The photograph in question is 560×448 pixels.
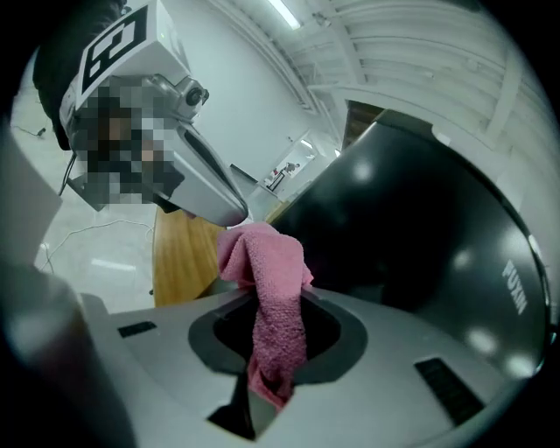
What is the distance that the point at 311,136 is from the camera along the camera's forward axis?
3255mm

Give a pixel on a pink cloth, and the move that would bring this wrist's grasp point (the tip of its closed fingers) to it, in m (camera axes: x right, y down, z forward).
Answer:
[268,271], offset (0.000, -0.017, -0.017)

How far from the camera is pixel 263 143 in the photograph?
2926 millimetres

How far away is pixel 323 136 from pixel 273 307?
418.1 cm

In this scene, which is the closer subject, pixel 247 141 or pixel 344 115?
pixel 344 115

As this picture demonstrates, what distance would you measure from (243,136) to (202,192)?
3234mm

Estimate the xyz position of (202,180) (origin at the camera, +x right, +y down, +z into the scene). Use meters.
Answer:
(-0.052, -0.028, 0.083)

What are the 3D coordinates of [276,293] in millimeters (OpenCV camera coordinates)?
(-1, 49, 83)

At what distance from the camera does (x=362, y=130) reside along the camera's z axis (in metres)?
1.79

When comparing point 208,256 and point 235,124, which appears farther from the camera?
point 235,124

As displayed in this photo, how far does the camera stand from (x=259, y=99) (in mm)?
2164

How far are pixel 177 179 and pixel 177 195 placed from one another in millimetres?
12

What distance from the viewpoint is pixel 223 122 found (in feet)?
7.33

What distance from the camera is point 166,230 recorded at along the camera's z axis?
0.29m

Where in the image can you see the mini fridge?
[410, 219]

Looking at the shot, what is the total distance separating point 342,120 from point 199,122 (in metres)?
2.83

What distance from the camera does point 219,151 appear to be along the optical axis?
262.1cm

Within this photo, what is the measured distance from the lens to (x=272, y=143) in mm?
3036

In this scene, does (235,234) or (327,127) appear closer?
(235,234)
